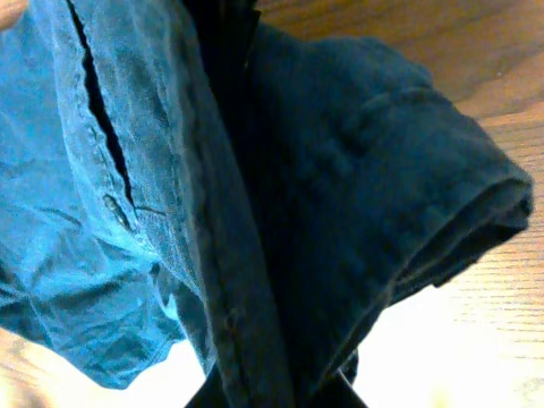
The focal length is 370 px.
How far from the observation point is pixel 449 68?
195 millimetres

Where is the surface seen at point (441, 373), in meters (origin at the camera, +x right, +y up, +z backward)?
(0.129, -0.128, -0.276)

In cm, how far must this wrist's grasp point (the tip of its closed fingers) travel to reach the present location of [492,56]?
18.3

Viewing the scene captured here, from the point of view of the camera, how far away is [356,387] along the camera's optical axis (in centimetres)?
31.1

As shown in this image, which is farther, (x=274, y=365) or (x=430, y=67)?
(x=430, y=67)

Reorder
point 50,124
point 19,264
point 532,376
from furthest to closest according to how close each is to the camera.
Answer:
point 19,264 > point 50,124 > point 532,376

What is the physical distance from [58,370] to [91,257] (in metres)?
0.212

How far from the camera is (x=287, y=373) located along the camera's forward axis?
0.213 ft

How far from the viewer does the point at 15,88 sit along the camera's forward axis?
295 millimetres

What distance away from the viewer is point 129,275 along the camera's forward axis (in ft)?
1.116

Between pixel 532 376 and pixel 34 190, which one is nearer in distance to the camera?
pixel 532 376

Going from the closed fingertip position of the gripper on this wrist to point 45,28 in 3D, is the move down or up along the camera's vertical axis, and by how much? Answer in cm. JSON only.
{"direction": "up", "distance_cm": 15.7}

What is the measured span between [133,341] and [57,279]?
0.323ft

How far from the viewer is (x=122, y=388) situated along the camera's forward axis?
1.288 feet

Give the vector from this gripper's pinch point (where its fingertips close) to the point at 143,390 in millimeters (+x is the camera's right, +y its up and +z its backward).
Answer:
(-145, -175, -317)

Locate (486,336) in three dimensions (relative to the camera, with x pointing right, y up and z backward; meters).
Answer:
(0.149, -0.091, -0.252)

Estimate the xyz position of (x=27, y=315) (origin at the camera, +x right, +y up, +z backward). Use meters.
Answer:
(-0.268, -0.122, -0.402)

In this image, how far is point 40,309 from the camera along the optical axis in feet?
1.287

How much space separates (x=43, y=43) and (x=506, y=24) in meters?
0.296

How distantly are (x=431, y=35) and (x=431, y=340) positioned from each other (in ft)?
0.675

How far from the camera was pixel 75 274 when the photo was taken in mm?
357

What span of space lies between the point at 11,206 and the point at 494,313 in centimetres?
42.2

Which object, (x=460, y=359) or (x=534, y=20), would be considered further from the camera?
(x=460, y=359)

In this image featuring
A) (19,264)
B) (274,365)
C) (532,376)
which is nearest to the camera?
(274,365)

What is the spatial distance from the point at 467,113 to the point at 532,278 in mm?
113

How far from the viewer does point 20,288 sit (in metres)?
0.393

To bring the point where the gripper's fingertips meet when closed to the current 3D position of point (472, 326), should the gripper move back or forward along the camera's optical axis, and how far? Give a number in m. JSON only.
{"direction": "forward", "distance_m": 0.158}
